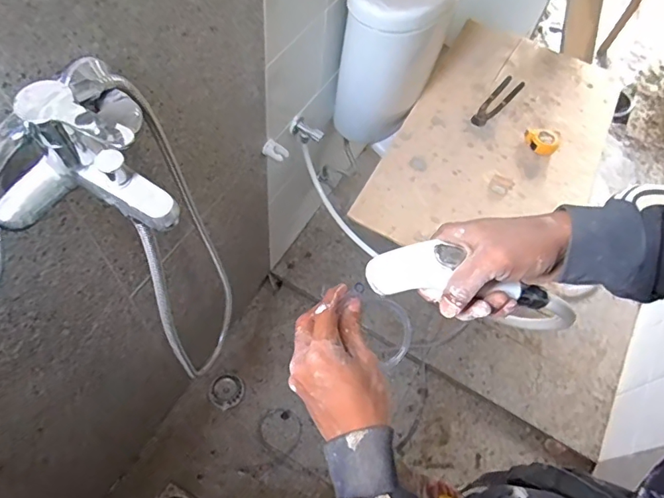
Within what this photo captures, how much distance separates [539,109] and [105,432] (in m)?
1.296

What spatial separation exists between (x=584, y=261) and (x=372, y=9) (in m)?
0.733

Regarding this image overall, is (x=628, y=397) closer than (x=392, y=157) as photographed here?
No

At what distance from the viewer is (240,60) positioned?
0.761 metres

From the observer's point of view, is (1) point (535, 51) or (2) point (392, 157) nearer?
(2) point (392, 157)

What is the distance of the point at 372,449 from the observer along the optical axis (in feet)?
1.162

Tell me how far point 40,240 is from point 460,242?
48.0cm

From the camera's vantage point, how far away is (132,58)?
55.5 cm

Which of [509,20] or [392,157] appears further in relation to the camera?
[509,20]

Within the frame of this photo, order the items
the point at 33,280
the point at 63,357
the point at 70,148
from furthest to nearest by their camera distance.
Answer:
the point at 63,357 → the point at 33,280 → the point at 70,148

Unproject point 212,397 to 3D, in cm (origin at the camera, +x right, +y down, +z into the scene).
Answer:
(-31.9, 39.6, 130.7)

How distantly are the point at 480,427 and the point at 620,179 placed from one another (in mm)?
1111

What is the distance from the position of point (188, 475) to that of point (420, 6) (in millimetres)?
1198

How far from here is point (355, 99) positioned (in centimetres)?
116.1

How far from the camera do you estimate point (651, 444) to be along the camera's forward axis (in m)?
1.153

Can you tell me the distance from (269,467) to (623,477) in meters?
0.844

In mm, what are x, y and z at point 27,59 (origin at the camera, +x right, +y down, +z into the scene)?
(-275, -171, 443)

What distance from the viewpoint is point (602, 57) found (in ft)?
7.220

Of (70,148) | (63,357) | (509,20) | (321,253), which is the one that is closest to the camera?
(70,148)

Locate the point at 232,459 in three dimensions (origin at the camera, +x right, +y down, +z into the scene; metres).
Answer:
(-0.255, 0.539, 1.253)

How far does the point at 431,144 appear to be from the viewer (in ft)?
3.888

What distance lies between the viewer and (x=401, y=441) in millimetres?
1316

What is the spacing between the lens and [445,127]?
1226 millimetres
